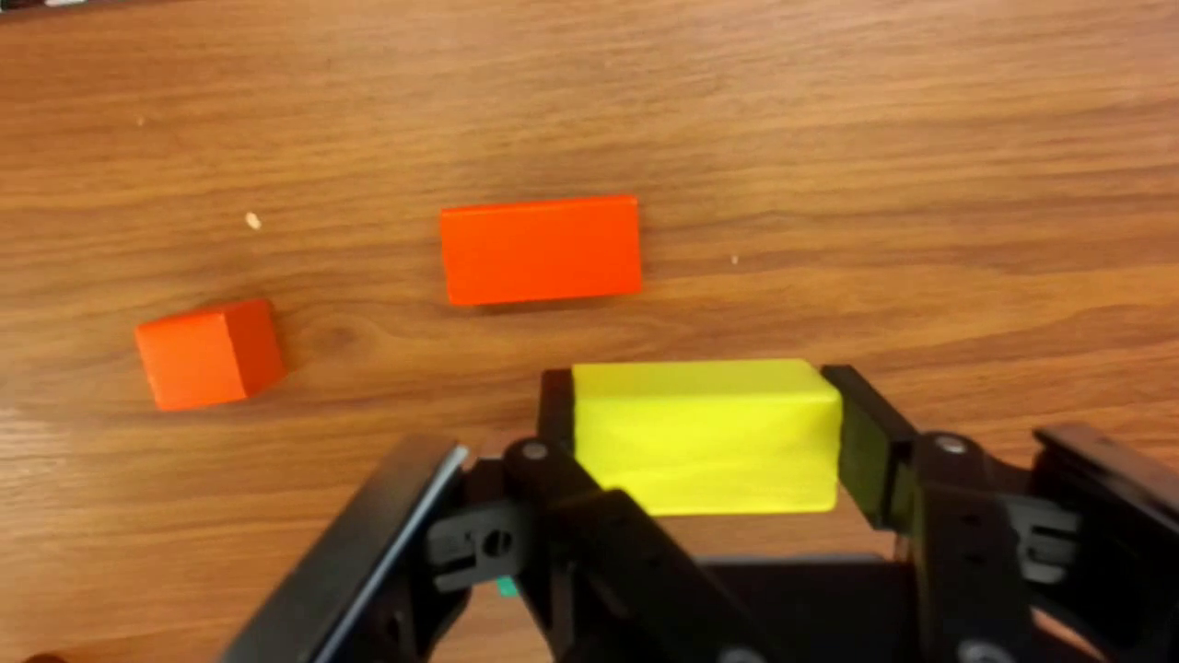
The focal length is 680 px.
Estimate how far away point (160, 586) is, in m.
0.26
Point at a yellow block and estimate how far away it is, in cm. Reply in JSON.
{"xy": [708, 437], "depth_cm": 15.0}
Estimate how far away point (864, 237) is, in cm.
22.6
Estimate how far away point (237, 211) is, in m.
0.23
